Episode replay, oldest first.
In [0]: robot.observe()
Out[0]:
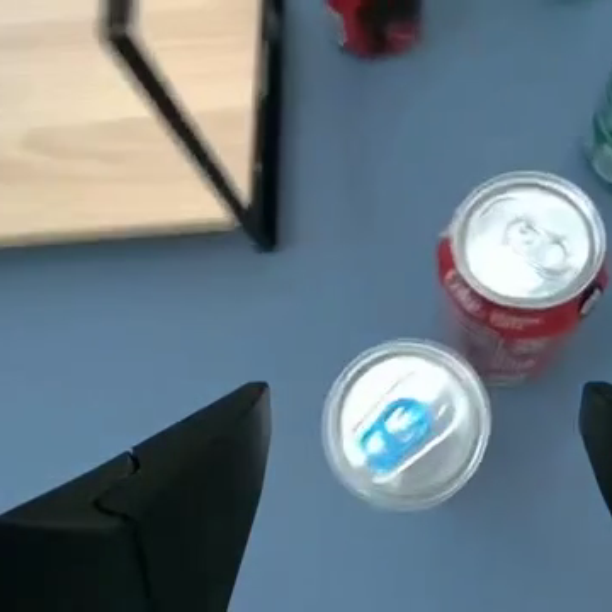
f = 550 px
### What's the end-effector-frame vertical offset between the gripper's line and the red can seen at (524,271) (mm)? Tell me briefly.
Shift 2 millimeters up to line up.

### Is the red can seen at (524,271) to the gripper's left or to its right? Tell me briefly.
Right, I think.

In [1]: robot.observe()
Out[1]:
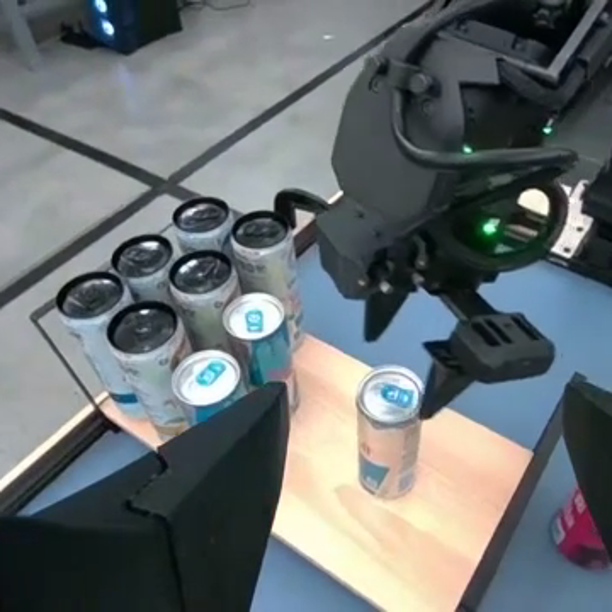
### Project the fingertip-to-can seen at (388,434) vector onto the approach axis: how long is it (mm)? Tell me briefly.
It's 267 millimeters.

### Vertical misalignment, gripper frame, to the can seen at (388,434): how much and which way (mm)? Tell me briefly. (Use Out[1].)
Roughly 177 millimeters down.

